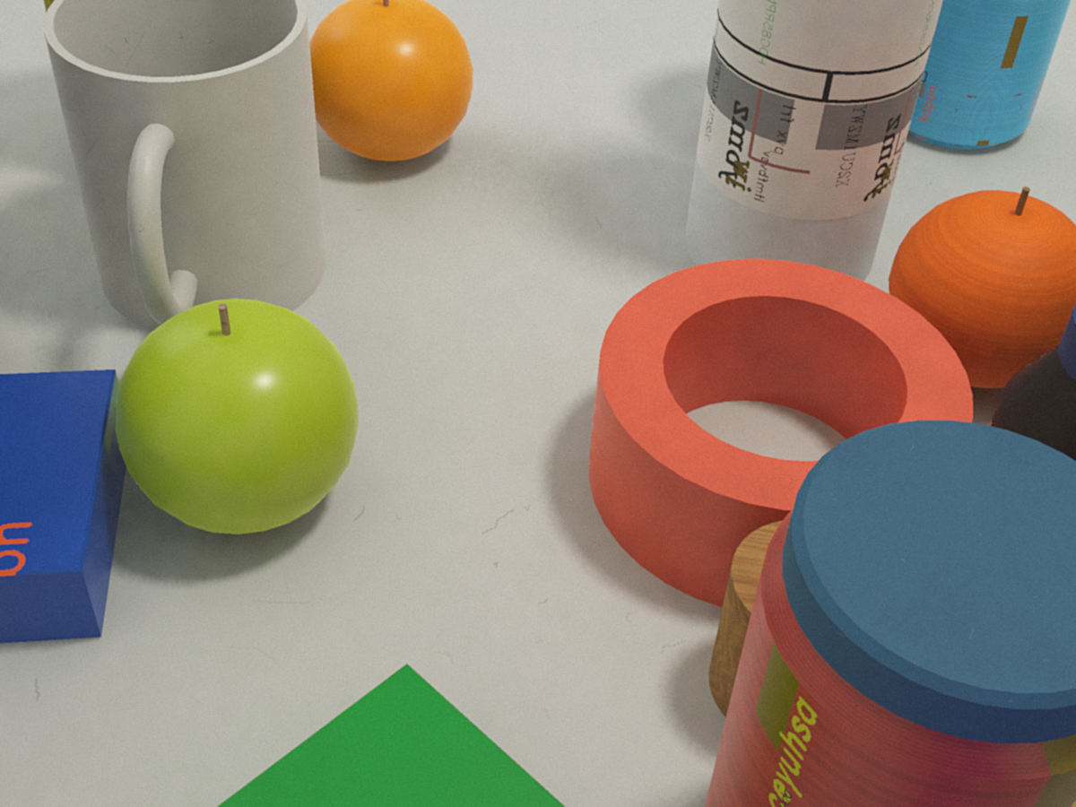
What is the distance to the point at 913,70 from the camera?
0.474 meters

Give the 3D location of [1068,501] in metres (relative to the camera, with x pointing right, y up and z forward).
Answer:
(0.107, -0.020, 0.278)

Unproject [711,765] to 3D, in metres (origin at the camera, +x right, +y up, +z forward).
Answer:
(0.048, -0.100, 0.383)

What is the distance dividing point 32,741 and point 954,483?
256 millimetres

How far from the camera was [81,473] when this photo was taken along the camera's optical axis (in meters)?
0.409

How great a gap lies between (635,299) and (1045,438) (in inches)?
5.57

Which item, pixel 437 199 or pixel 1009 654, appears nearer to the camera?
pixel 1009 654

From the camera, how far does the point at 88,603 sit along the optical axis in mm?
393

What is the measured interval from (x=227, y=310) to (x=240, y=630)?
95 millimetres

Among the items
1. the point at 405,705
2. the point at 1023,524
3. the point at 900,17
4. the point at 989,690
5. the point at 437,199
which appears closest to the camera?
the point at 989,690

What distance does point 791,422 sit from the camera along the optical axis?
484mm

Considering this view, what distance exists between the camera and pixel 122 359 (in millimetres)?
493

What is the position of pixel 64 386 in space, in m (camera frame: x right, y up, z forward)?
(-0.149, 0.005, 0.436)

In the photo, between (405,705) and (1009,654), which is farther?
(405,705)

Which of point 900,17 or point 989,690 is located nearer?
point 989,690

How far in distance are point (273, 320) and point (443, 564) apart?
0.301 ft

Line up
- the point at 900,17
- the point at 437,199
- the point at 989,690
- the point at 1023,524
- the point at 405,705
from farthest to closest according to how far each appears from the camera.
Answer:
1. the point at 437,199
2. the point at 900,17
3. the point at 405,705
4. the point at 1023,524
5. the point at 989,690

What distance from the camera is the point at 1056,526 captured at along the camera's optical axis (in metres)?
0.272

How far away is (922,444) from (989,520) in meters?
0.023

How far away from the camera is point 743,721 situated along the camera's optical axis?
300mm

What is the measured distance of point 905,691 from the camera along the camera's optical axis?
0.818 ft

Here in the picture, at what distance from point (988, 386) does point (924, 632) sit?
251mm

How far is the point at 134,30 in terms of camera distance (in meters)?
0.500
